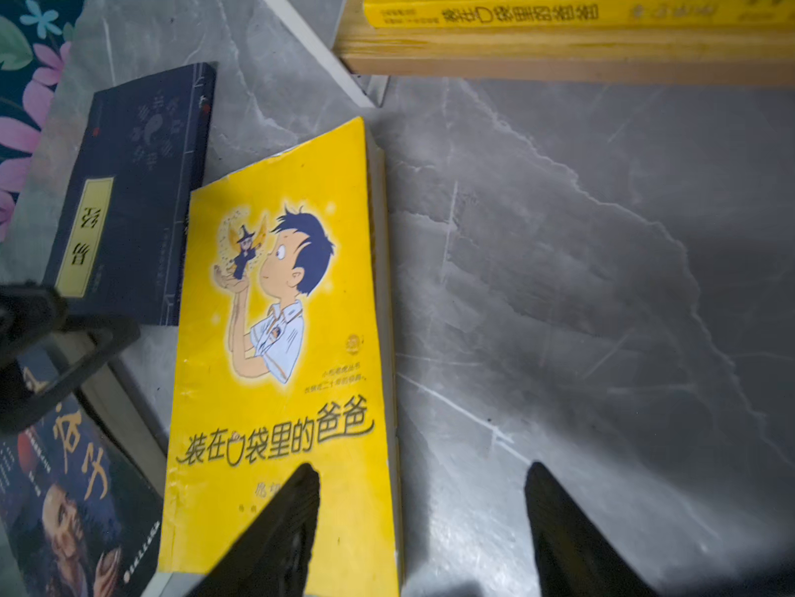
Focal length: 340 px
If the gripper ignored the item closer to the image's bottom edge, which of the yellow book at (284,399) or the navy book at (115,264) would it pick? Return JSON.
Answer:
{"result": "the navy book"}
Which side of the gripper, right or left, faces away from the yellow book at (284,399) in the camera image? Return JSON.
Answer:
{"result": "right"}
To slide the navy book at (115,264) until it touches the yellow book at (284,399), which way, right or left, must the navy book at (115,264) be pushed as seen in the image? Return JSON.
Answer:
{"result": "right"}
If the camera turned toward the navy book at (115,264) and badly overshot, from which edge of the view would the navy book at (115,264) leave, right or left? Return JSON.
Answer:
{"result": "right"}
